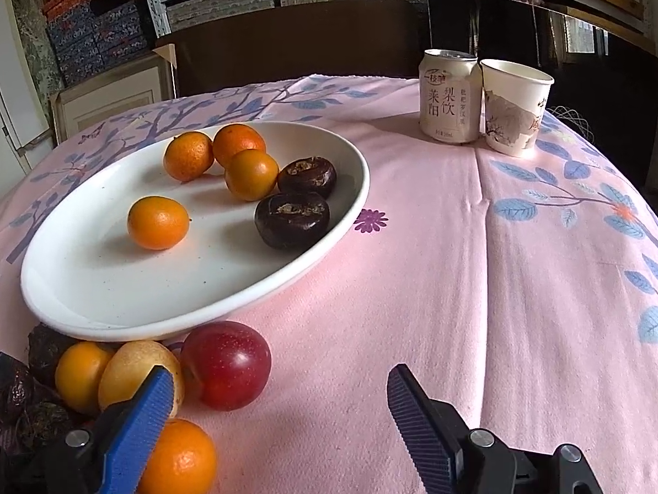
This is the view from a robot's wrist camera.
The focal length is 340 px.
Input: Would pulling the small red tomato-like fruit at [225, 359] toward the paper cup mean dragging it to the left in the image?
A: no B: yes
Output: A
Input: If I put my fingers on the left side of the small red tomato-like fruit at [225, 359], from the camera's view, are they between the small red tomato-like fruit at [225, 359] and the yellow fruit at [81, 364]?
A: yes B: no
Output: A
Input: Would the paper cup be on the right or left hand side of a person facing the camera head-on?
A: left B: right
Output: A
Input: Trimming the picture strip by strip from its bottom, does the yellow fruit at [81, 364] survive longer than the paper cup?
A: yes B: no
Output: B
